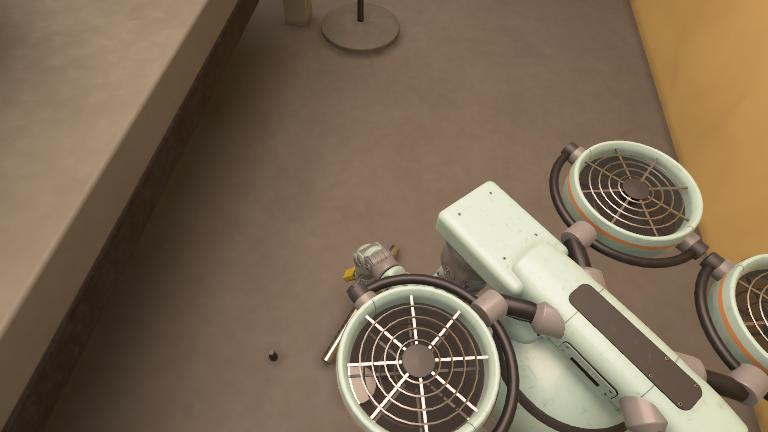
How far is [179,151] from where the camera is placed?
3.858 ft

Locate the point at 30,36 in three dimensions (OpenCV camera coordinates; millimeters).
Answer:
(-851, -432, 1101)

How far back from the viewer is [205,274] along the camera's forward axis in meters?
1.622

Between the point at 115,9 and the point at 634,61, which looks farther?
the point at 634,61

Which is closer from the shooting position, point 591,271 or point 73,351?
point 591,271

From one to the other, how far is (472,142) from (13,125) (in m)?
1.596

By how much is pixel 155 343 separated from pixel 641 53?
2.658 m

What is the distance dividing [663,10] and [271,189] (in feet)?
7.046

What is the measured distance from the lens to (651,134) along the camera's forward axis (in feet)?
6.913

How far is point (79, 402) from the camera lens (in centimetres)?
137.2

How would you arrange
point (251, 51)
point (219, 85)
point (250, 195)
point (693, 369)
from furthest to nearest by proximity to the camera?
point (251, 51) > point (219, 85) > point (250, 195) > point (693, 369)

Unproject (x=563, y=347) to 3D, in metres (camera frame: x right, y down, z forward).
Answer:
(0.282, 0.206, 0.717)

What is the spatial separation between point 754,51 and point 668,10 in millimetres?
764

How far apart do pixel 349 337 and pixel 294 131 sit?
150.0cm

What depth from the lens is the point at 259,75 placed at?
7.287 feet

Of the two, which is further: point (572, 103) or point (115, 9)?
point (572, 103)

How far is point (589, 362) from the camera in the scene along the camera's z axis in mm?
687

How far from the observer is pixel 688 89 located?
201.7 centimetres

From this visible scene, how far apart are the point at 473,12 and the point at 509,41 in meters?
0.306

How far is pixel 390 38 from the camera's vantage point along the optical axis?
7.754 feet

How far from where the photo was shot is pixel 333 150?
77.64 inches

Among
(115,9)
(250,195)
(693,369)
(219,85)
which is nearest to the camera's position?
(693,369)

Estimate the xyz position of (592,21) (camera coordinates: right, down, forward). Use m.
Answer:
(1.183, -1.103, 2.593)
